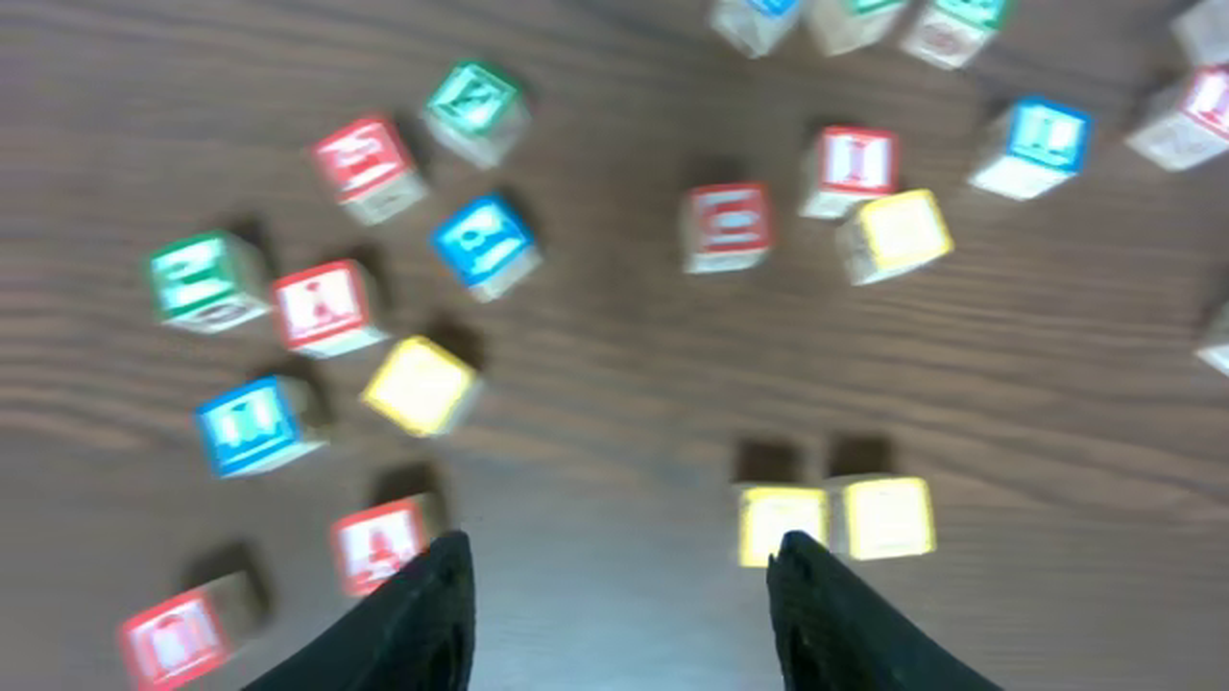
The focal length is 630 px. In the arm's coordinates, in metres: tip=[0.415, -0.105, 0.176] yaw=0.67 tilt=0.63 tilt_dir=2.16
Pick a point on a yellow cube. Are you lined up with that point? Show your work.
Yellow cube: at (425, 384)
Spot straight below the gripper: (592, 493)
Error right in the picture ≈ -0.067 m
Error up in the picture ≈ 0.044 m
Picture right, in the arm's axes = (cos(yaw), sin(yaw)) = (cos(0.67), sin(0.67)) = (0.784, 0.621)
Picture up, in the arm's axes = (-sin(yaw), cos(yaw)) = (-0.621, 0.784)
Move = error right * picture right + error up * picture up = -0.067 * (0.784, 0.621) + 0.044 * (-0.621, 0.784) = (-0.080, -0.007) m
Target = tip + move = (0.415, -0.105) + (-0.080, -0.007) = (0.335, -0.112) m
Distance to move = sqrt((-0.080)^2 + (-0.007)^2) = 0.080 m
Lined up (within 0.02 m)? 0.080 >= 0.02, so no
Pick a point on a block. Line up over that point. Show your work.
Block: at (206, 269)
Spot straight below the gripper: (592, 493)
Error right in the picture ≈ -0.158 m
Error up in the picture ≈ 0.090 m
Picture right, in the arm's axes = (cos(yaw), sin(yaw)) = (cos(0.67), sin(0.67)) = (0.784, 0.621)
Picture up, in the arm's axes = (-sin(yaw), cos(yaw)) = (-0.621, 0.784)
Move = error right * picture right + error up * picture up = -0.158 * (0.784, 0.621) + 0.090 * (-0.621, 0.784) = (-0.180, -0.028) m
Target = tip + move = (0.415, -0.105) + (-0.180, -0.028) = (0.235, -0.133) m
Distance to move = sqrt((-0.180)^2 + (-0.028)^2) = 0.182 m
Already lined up (within 0.02 m)? 0.182 >= 0.02, so no
